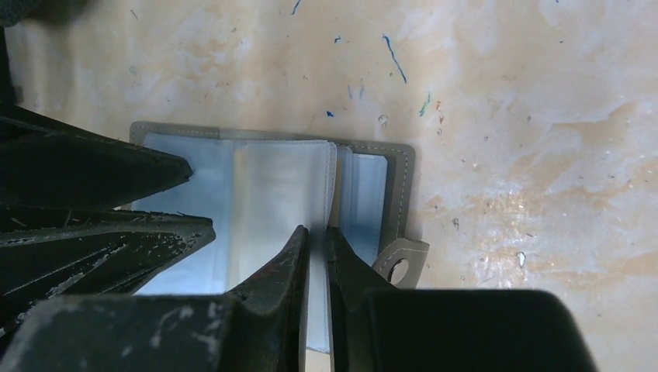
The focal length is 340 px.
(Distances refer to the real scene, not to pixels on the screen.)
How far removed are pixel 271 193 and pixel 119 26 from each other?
0.455ft

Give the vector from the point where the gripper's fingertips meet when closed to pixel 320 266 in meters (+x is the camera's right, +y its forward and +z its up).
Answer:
(0.000, 0.007, -0.016)

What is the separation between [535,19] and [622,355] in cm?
14.1

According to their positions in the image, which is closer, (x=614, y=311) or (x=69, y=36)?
(x=614, y=311)

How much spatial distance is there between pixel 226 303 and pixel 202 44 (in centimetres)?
17.8

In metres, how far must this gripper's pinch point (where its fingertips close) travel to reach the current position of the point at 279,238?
0.025

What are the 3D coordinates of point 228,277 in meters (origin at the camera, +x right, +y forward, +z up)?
(-0.053, 0.176, -0.047)

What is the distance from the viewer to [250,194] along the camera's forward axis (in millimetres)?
169

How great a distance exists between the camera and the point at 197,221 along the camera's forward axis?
0.142 meters

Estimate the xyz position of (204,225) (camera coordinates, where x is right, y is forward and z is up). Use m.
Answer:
(-0.054, 0.144, -0.016)

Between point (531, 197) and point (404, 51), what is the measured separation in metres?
0.084

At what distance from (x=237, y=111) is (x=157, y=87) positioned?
5.4 cm

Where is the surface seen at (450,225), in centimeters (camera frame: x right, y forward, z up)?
(5.4, 14.9, -1.7)

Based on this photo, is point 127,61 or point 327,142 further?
point 127,61

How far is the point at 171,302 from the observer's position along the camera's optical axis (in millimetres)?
33

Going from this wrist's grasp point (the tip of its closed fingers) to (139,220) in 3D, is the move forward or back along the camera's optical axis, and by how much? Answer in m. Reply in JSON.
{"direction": "back", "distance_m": 0.025}

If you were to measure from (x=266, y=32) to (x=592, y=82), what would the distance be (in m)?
0.147

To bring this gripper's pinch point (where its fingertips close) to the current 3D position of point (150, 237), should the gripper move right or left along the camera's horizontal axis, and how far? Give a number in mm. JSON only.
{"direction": "left", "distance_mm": 65}

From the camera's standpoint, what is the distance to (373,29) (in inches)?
6.09

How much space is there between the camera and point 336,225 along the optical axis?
0.161 m

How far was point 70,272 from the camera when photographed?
0.116 m

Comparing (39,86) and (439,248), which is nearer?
(439,248)

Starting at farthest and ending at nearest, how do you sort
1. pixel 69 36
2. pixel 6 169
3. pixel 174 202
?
1. pixel 69 36
2. pixel 174 202
3. pixel 6 169

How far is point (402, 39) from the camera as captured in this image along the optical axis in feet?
0.497

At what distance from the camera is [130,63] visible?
19.3 cm

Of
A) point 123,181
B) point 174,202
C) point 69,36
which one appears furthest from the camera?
point 69,36

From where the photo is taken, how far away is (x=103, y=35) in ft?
0.649
